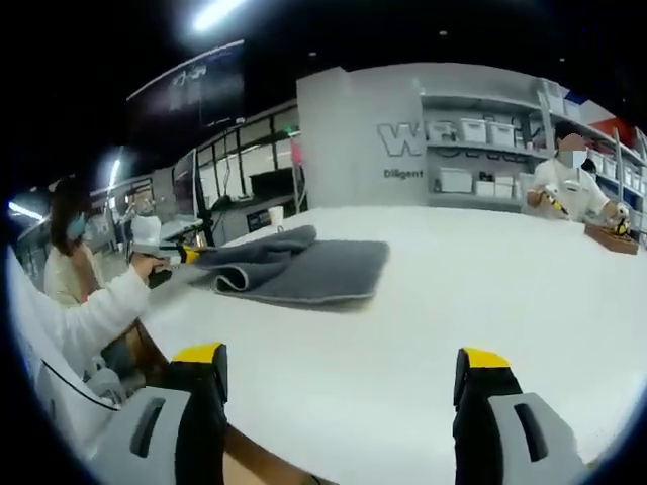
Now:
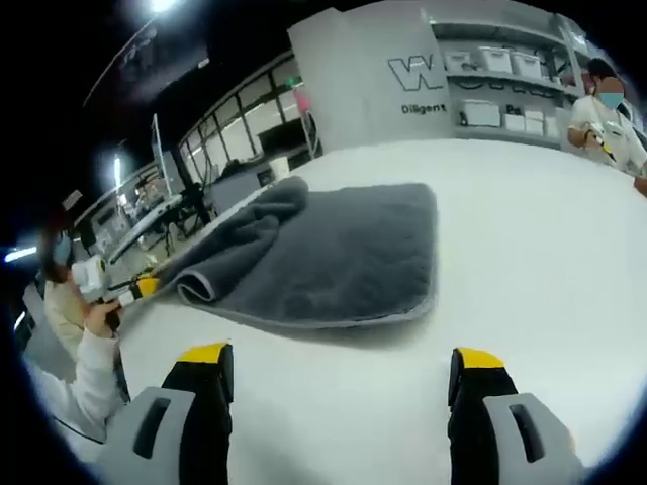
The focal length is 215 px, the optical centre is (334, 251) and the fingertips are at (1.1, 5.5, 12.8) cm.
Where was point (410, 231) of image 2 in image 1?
[368, 269]
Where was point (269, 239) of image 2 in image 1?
[287, 264]
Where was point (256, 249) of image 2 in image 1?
[278, 267]
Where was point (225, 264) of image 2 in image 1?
[259, 269]
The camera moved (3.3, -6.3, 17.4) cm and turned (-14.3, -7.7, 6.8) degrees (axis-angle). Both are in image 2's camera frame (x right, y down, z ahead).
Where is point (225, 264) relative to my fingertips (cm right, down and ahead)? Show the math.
Same point in image 1: (259, 269)
Lens distortion: too large to triangulate
Depth ≈ 24.8 cm
Right of the camera ≈ -13.8 cm
Down from the camera ≈ 1.6 cm
From the fingertips = (right, down, depth) - fingertips = (-13.8, 1.6, 24.8) - (1.1, 5.5, 12.8) = (-14.9, -3.9, 12.0) cm
Between the fingers? no
